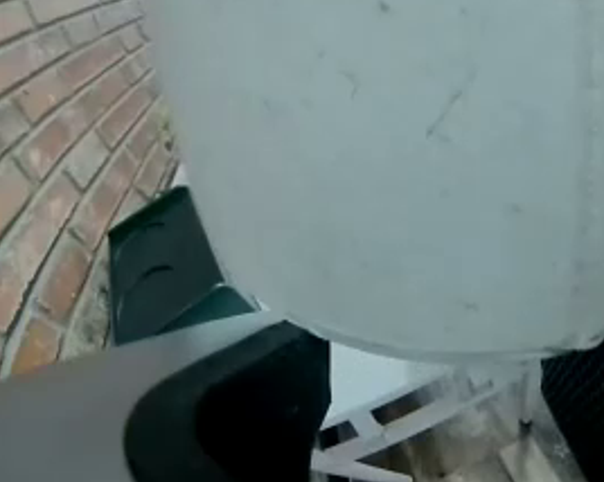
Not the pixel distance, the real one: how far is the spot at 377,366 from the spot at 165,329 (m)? approx. 0.198 meters
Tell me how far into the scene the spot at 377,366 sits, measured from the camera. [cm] approx. 31.9 centimeters
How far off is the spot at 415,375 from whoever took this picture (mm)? approx. 297 millimeters
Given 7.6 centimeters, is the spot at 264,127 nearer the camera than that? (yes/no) yes
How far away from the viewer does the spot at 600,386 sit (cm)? approx. 5.7 centimeters
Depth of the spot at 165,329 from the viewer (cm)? approx. 35.4 centimeters
